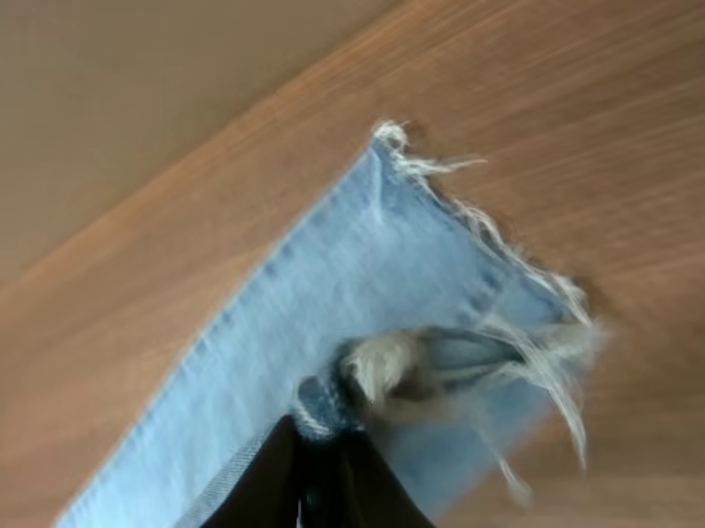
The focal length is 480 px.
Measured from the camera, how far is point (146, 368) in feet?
1.078

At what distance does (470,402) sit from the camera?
0.648 feet

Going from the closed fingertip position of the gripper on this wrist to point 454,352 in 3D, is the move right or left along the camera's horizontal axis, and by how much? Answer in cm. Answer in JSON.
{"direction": "right", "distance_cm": 5.0}

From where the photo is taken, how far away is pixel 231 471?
0.875 feet

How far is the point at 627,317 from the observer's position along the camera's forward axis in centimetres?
17.3

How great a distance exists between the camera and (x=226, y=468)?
0.269m

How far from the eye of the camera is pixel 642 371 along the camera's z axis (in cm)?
16.8

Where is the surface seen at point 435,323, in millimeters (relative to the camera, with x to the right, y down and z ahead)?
(36, 26, 212)

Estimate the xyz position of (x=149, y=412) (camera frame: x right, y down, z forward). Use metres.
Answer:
(-0.140, 0.103, 0.318)

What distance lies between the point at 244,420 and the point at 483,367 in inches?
5.60

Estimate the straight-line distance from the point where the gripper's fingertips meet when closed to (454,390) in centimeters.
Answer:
12.0

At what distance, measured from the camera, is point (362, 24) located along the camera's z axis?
25.3 centimetres

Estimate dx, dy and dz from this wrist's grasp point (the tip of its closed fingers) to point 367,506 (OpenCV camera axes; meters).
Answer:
(0.009, -0.004, -0.036)

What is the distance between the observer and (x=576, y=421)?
176 mm

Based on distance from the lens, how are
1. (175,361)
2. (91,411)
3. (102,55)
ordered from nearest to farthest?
1. (102,55)
2. (175,361)
3. (91,411)

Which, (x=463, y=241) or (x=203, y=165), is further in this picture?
(x=203, y=165)

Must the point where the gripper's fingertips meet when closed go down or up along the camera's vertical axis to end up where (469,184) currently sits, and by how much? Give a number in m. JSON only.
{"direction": "up", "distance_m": 0.070}

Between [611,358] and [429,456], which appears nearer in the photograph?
[611,358]

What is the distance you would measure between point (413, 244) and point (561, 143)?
74mm

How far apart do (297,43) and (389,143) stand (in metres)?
0.078

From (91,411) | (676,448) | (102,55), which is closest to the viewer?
(676,448)

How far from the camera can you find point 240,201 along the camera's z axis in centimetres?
29.9

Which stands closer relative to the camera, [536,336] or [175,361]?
[536,336]

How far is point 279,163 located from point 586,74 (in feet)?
0.536

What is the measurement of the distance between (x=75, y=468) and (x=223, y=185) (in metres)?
0.259

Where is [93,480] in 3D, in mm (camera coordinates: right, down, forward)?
(-196, 164, 345)

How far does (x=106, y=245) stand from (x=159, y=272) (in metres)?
0.085
